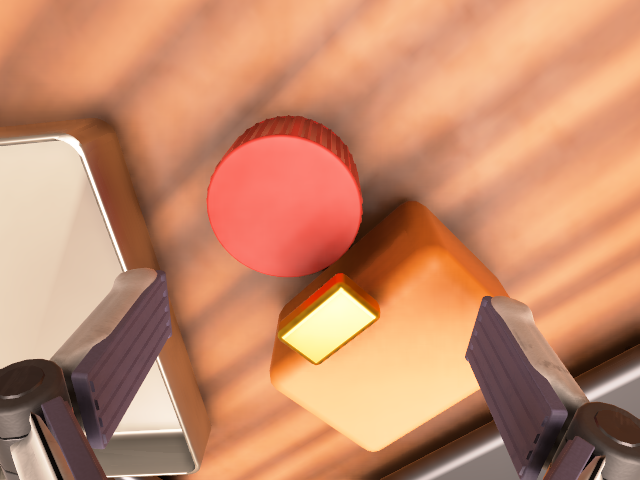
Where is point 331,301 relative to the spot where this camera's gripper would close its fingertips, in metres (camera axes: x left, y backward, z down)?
(-0.003, -0.010, -0.002)

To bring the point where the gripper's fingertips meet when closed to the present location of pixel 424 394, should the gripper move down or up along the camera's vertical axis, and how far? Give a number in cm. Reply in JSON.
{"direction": "down", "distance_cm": 4.1}

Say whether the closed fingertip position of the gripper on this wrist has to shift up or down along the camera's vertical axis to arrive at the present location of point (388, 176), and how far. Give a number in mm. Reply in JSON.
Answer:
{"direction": "up", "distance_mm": 52}

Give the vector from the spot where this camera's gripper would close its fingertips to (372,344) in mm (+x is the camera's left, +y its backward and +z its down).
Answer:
(-20, -29, 17)

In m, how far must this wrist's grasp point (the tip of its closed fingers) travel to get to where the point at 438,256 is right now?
0.047

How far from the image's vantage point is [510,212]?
19.6 centimetres

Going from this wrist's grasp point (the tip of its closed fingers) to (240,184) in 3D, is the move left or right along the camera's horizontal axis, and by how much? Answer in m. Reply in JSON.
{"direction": "left", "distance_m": 0.030}

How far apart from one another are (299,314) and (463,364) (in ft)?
0.231

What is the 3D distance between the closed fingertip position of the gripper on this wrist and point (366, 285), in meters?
0.034

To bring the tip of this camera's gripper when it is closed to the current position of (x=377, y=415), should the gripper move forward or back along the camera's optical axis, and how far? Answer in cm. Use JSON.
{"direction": "forward", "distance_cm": 4.8}

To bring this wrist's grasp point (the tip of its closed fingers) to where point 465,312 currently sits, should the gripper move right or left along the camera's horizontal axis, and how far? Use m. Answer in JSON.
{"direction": "right", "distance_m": 0.053}

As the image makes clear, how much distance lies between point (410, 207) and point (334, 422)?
10.0cm

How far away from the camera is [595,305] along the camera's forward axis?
8.64 inches

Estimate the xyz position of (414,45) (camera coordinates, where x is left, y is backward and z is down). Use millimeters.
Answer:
(-37, -164, -76)

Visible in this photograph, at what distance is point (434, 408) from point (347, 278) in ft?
0.253

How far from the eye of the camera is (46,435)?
0.077 m

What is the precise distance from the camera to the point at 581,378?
0.225 meters

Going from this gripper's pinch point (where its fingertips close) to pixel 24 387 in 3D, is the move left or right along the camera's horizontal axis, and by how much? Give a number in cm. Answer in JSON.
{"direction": "left", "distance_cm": 5.9}

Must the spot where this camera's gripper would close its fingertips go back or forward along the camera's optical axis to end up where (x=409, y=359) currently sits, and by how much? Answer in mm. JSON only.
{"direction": "forward", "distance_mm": 33}

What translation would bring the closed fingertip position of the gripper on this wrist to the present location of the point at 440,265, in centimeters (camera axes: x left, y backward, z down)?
(-4.2, -1.3, -1.4)
